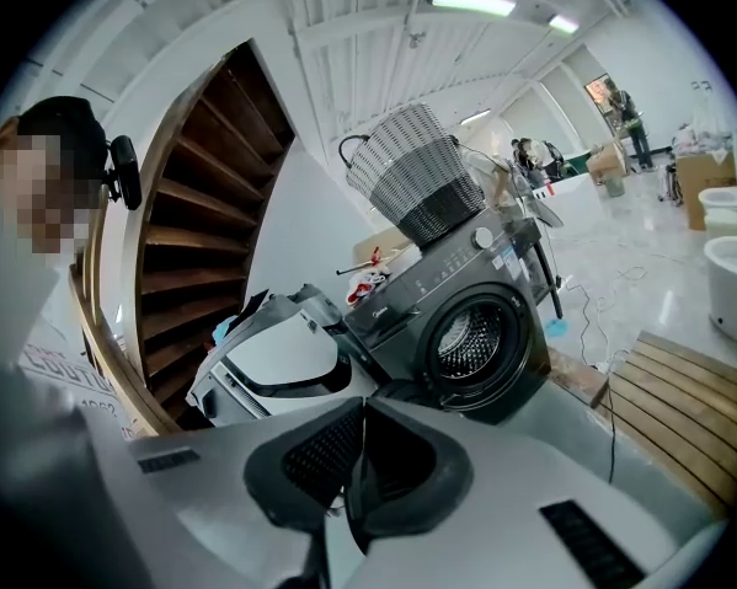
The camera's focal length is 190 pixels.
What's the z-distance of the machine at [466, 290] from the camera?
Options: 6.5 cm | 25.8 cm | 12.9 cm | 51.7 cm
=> 51.7 cm
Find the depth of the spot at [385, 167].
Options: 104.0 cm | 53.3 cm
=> 53.3 cm
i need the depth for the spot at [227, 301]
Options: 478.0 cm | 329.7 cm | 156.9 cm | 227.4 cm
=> 156.9 cm
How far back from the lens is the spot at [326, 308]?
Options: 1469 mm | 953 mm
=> 1469 mm
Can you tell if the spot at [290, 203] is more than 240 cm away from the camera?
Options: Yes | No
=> No
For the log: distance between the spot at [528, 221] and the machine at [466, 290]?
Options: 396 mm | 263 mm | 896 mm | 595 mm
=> 896 mm
